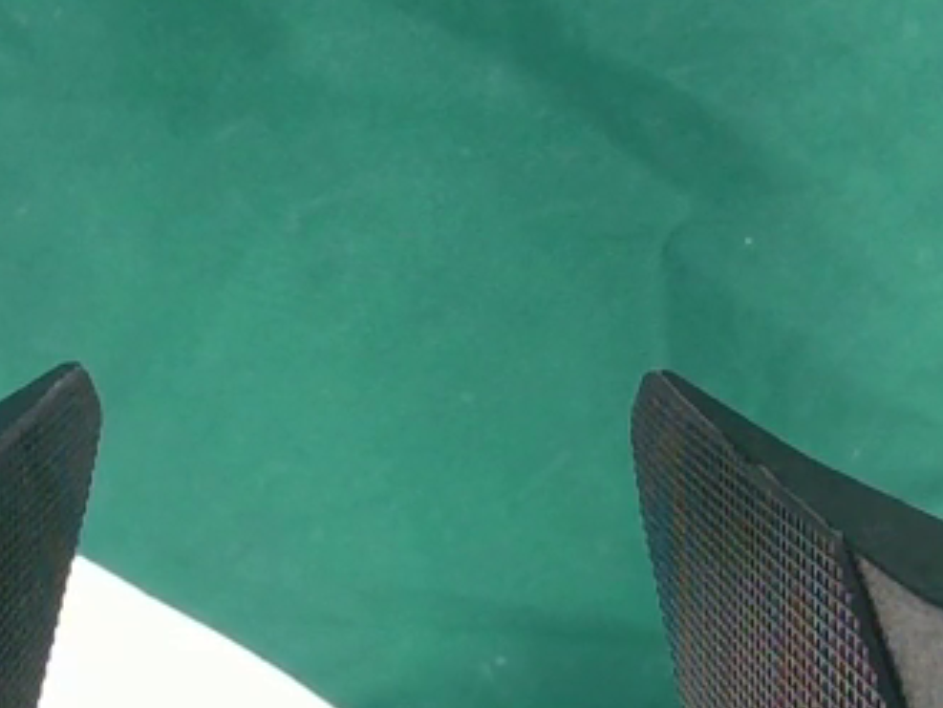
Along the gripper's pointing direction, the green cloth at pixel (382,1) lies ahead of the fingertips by 4 in.
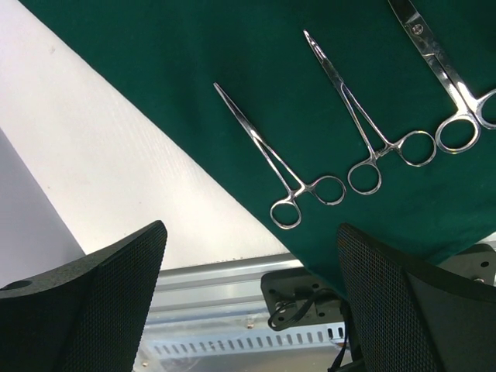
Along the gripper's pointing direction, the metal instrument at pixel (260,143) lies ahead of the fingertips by 3 in.
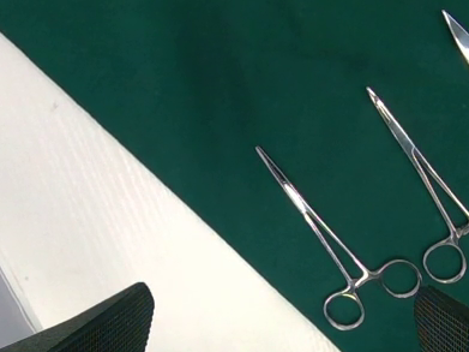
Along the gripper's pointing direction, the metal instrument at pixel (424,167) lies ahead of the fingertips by 4 in.
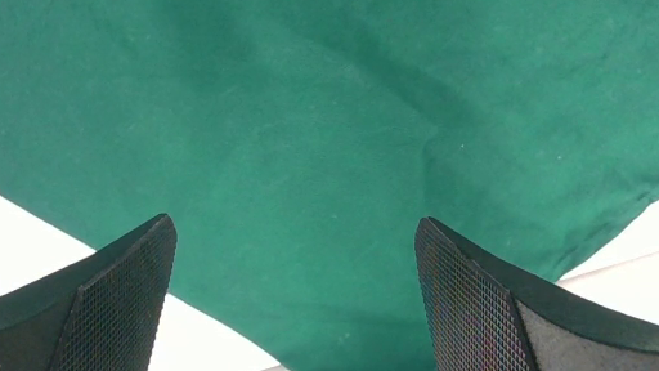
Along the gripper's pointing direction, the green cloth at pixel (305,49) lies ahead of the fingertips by 4 in.
